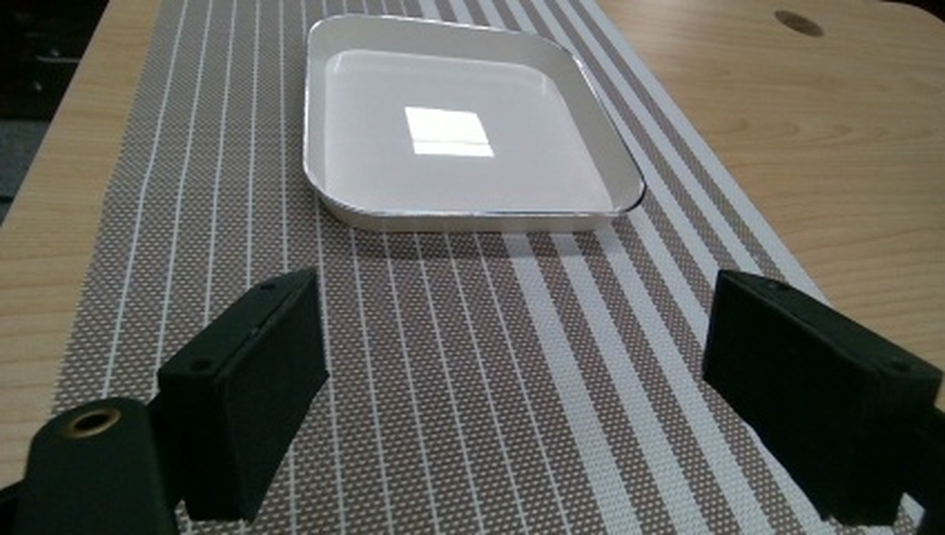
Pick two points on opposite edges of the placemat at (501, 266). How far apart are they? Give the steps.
Real span ≈ 30.0 cm
Edges: (92, 266), (799, 266)
Span in the image = 799 − 92 = 707 px
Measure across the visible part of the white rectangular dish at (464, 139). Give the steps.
Real span ≈ 15.1 cm
Edges: (306, 123), (611, 123)
Span in the image = 611 − 306 = 305 px
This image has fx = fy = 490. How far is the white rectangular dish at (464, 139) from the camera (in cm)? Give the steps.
Distance from the camera = focal length × real span ÷ span in the image = 490 × 15.1 ÷ 305 = 24.3 cm
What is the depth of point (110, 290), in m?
0.159
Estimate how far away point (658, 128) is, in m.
0.289
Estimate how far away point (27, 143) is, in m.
0.994
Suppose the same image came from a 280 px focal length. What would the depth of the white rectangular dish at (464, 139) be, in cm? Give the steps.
Distance from the camera = focal length × real span ÷ span in the image = 280 × 15.1 ÷ 305 = 13.9 cm
